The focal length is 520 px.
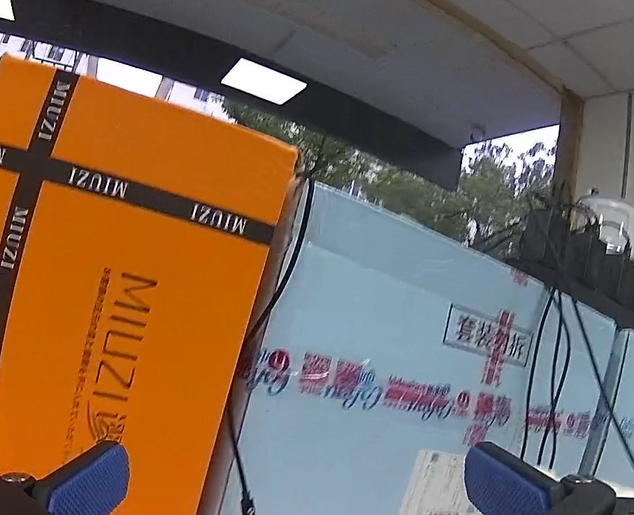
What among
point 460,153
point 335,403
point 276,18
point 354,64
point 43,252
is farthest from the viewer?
point 460,153

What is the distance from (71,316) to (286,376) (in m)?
0.160

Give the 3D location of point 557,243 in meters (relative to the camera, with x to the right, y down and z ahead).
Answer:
(0.278, -0.022, 0.564)

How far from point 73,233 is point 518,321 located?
41.7 cm

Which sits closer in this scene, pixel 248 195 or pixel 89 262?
pixel 89 262

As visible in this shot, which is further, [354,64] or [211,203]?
[354,64]

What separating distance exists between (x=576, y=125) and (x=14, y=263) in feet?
11.155

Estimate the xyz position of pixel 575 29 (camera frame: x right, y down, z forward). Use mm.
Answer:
(1354, -1236, 2338)

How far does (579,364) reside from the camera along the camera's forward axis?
1.834 ft

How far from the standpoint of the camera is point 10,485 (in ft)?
0.267

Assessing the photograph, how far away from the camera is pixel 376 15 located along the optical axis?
288.0 cm

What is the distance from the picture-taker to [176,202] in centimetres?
31.0

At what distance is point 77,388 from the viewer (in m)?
0.288

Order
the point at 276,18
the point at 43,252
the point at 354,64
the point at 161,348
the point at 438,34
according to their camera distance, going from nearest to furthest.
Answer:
the point at 43,252 → the point at 161,348 → the point at 438,34 → the point at 276,18 → the point at 354,64

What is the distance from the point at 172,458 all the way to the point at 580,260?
0.538 m

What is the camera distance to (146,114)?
0.977ft

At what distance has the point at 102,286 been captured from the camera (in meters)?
0.293

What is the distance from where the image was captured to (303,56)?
3.646 m

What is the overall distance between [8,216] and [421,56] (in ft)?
10.871

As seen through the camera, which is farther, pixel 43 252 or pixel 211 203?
pixel 211 203

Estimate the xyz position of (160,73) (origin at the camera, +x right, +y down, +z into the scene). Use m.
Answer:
(-1.096, -1.346, 3.483)

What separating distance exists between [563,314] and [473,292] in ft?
0.483

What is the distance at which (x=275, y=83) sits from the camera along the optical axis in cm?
387.8
